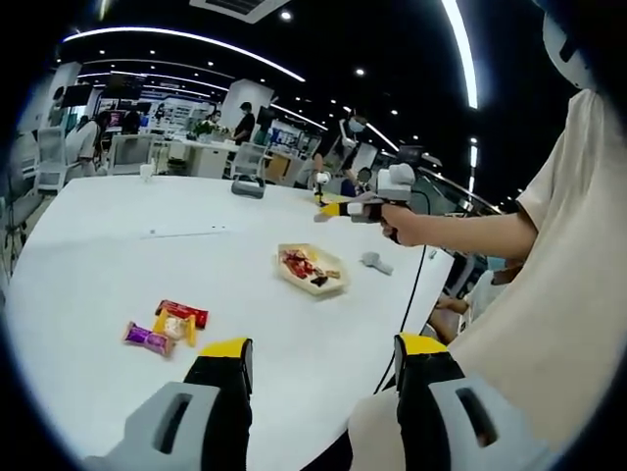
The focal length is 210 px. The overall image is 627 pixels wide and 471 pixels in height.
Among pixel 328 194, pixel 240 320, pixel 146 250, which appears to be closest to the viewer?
pixel 240 320

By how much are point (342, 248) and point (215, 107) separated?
592.1cm

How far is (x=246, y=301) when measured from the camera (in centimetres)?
38.1

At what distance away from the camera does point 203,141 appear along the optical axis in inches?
97.30

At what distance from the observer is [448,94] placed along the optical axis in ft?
7.67

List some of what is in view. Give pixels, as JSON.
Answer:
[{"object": "table", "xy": [118, 255]}]

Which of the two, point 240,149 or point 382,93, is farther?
point 382,93

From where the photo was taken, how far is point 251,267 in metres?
0.49

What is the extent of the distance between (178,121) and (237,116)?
1772 mm

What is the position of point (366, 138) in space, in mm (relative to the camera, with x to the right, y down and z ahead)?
(1287, -2831, 5145)

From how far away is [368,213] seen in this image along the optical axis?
383mm

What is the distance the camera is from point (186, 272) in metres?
0.37

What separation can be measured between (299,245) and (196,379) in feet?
1.85

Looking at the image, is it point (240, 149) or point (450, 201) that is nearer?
point (240, 149)

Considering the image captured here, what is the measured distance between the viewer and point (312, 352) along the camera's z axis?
330 mm

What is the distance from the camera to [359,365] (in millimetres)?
333

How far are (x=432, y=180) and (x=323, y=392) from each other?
6274 mm

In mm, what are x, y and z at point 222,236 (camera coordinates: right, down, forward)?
(-281, -13, 553)
